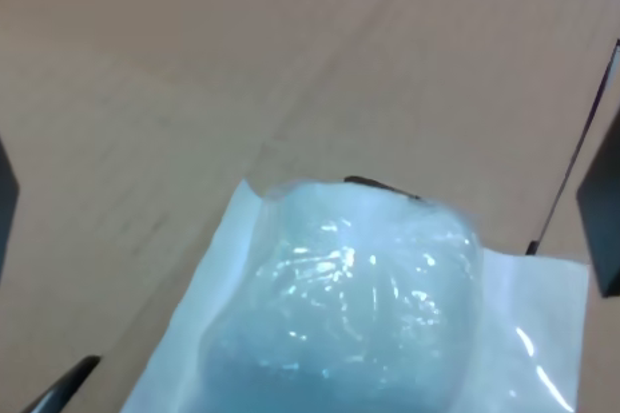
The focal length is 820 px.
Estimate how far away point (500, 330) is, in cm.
18.1
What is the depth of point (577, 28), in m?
0.265
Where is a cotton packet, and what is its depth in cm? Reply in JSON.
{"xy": [350, 345], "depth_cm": 14.9}
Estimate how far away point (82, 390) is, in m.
0.172
